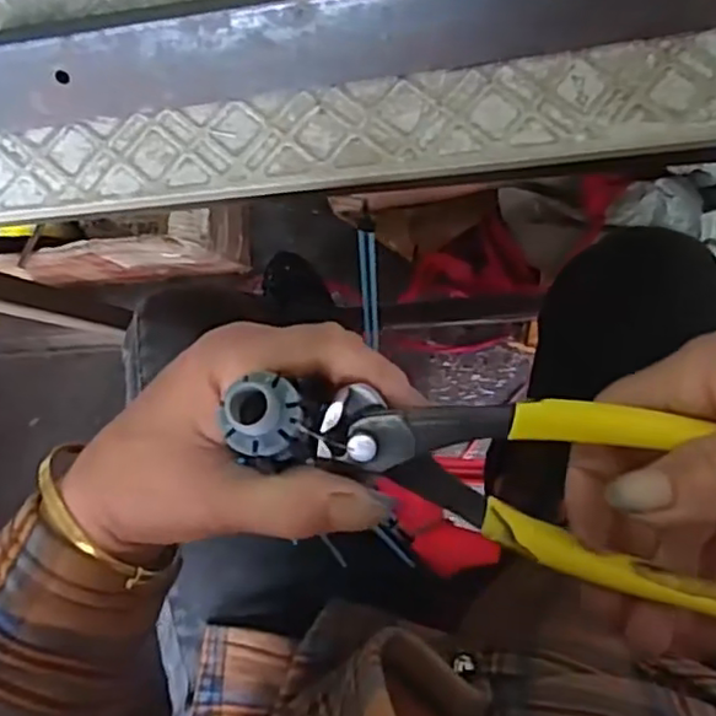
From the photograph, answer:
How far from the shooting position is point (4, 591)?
0.27 meters

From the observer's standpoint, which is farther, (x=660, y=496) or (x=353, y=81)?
(x=353, y=81)

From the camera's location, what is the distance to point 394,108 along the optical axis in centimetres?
28.9

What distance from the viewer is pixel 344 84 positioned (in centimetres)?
29.5

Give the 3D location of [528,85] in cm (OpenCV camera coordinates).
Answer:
(7.0, -11.2, 28.2)

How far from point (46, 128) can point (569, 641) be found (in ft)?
1.11

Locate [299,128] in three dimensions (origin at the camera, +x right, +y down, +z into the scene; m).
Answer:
(-0.024, -0.097, 0.296)

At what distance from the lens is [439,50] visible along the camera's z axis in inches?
11.14

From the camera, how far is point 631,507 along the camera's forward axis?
0.701 ft

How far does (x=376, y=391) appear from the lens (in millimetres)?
240

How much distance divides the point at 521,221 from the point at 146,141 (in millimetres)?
721

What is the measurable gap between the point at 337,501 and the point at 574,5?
0.20 metres

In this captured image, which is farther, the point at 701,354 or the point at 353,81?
the point at 353,81

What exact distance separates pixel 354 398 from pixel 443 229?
834 millimetres

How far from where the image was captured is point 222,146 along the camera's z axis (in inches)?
11.83

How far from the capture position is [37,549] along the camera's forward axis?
0.27 metres

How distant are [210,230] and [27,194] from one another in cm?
62.4

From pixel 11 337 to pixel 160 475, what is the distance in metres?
0.83

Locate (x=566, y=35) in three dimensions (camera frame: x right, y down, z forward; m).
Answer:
(0.084, -0.129, 0.272)

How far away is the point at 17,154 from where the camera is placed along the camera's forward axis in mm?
315

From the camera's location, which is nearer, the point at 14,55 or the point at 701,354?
the point at 701,354
